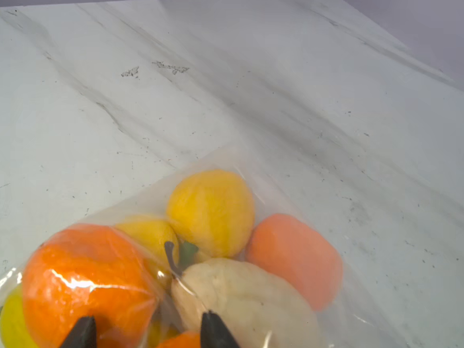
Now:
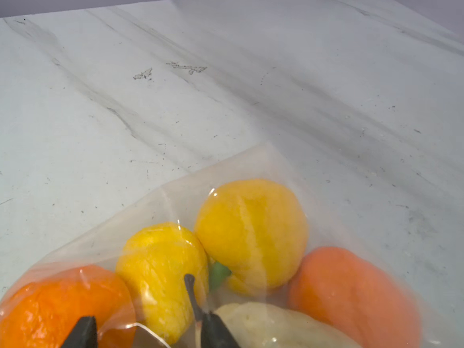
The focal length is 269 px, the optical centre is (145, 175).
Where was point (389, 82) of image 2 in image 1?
[348, 90]
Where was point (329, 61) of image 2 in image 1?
[298, 67]
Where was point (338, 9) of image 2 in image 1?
[311, 18]
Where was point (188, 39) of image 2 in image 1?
[173, 40]
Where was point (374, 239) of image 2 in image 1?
[321, 225]
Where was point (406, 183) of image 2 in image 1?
[352, 179]
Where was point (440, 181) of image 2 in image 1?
[379, 178]
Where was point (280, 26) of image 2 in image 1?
[258, 31]
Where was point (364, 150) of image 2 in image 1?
[320, 149]
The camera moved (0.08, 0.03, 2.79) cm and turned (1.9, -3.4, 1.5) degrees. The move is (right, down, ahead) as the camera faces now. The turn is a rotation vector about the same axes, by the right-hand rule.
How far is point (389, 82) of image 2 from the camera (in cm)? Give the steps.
Same point in image 1: (348, 90)
Lens distortion: small, but non-square pixels can throw off triangulation
Estimated depth ~ 31.5 cm
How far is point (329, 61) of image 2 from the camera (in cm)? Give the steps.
Same point in image 1: (298, 67)
Lens distortion: small, but non-square pixels can throw off triangulation
Estimated depth ~ 33.7 cm
